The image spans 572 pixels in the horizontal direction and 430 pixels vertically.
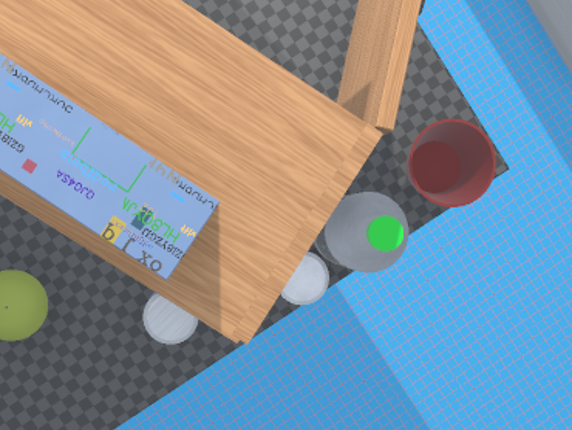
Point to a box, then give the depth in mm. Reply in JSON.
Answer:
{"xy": [79, 164], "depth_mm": 864}

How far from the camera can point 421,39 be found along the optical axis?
1382 millimetres

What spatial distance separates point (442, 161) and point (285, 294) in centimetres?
26.0

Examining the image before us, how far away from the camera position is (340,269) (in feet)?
4.513

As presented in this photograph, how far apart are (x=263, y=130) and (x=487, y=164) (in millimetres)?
400

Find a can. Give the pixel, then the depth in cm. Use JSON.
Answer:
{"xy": [167, 320], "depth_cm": 123.0}

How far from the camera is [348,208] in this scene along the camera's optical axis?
3.847 feet

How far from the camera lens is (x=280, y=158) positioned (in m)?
0.964

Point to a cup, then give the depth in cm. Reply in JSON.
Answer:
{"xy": [452, 163], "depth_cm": 138.0}

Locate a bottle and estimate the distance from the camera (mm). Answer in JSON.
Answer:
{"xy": [364, 232], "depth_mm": 1108}

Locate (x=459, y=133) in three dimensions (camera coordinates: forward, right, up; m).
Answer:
(1.321, 0.181, 0.085)

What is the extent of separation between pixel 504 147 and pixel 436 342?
342 millimetres

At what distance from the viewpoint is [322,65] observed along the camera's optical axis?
1375 mm

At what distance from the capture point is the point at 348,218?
3.807 feet

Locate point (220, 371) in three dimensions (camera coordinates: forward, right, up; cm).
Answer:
(207.0, -10.7, -25.5)

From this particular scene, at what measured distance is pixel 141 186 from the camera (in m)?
0.867

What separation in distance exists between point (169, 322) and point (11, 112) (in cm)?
41.2

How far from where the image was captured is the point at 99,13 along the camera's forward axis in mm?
956
